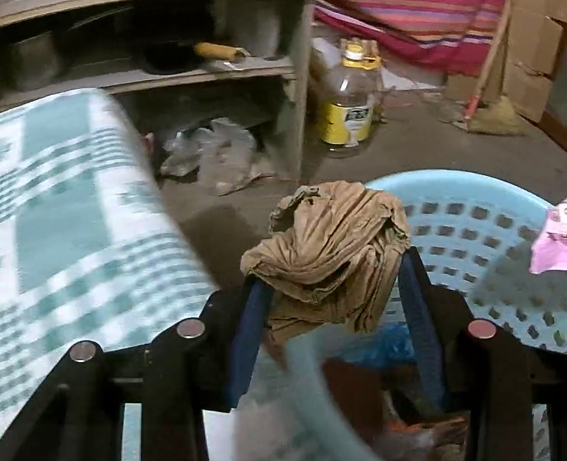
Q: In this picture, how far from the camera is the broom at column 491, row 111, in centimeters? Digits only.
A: 123.8
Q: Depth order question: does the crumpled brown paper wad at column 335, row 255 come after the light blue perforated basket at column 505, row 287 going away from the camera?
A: no
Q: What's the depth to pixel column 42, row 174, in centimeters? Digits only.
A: 26.8
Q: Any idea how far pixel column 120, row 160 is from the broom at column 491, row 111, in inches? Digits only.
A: 55.4
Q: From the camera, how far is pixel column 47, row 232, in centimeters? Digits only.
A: 23.0
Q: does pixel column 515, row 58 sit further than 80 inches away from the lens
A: no
